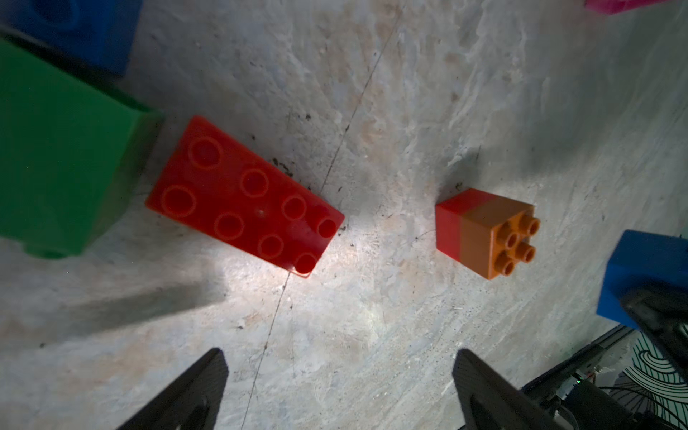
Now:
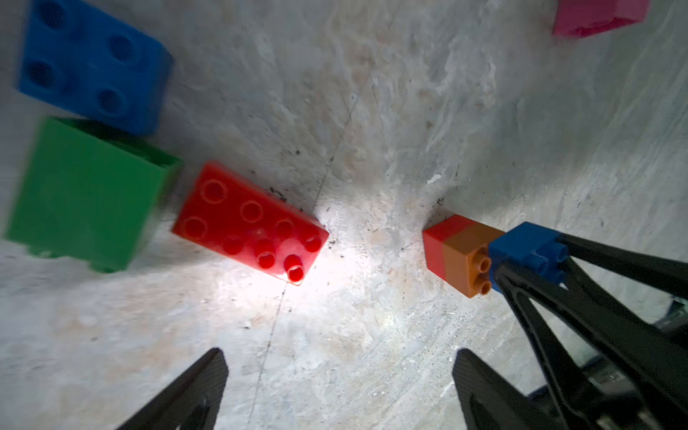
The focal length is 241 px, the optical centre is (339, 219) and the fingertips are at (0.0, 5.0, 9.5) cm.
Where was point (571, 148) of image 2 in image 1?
[586, 136]
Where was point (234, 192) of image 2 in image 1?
[232, 156]
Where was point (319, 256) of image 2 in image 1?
[329, 244]
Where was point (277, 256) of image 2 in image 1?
[283, 240]
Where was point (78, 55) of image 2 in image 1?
out of view
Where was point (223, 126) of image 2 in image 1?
[217, 74]
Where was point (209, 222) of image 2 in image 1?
[199, 194]
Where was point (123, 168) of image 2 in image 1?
[76, 107]
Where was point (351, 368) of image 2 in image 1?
[355, 368]
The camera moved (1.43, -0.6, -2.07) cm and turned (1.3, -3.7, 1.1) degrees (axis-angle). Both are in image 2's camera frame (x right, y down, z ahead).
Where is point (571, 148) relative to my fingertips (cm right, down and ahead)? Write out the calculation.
Same point in image 1: (586, 136)
Lens distortion: small
Corrected for the turn = (586, 136) rotated by (-1.3, 3.7, -1.1) degrees = (616, 131)
Parallax in x = 616 − 571 = 45 px
Pixels from centre = 616 − 339 = 277 px
Depth = (focal length × move right − pixels from centre × move ahead) ÷ parallax = (241 × 1.43 − 277 × (-2.07)) ÷ 45 = (344.63 − (-573.39)) ÷ 45 = 918.02 ÷ 45 = 20.4 cm
Right of the camera ≈ 19.7 cm
Down from the camera ≈ -5.6 cm
Offset = (right, down, depth) − fingertips = (19.7, -5.6, 20.4) − (0.0, 5.0, 9.5) = (19.7, -10.6, 10.9) cm
Between the fingers? no
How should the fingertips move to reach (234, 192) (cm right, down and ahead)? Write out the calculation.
Same point in image 1: (232, 156)
Lens distortion: small
Corrected for the turn = (232, 156) rotated by (-1.3, 3.7, -1.1) degrees = (250, 165)
Parallax in y = 165 − 192 = -27 px
Pixels from centre = 165 − 219 = -54 px
Depth = (focal length × move down − pixels from centre × move ahead) ÷ parallax = (241 × (-0.6) − (-54) × (-2.07)) ÷ (-27) = (-144.6 − 111.78) ÷ (-27) = -256.38 ÷ (-27) = 9.5 cm
Right of the camera = (x − centre x) × depth ÷ focal length = (234 − 339) × 9.5 ÷ 241 = -4.1 cm
Down from the camera = (y − centre y) × depth ÷ focal length = (192 − 219) × 9.5 ÷ 241 = -1.1 cm
Offset = (right, down, depth) − fingertips = (-4.1, -1.1, 9.5) − (0.0, 5.0, 9.5) = (-4.1, -6.1, 0.0) cm
Between the fingers? no
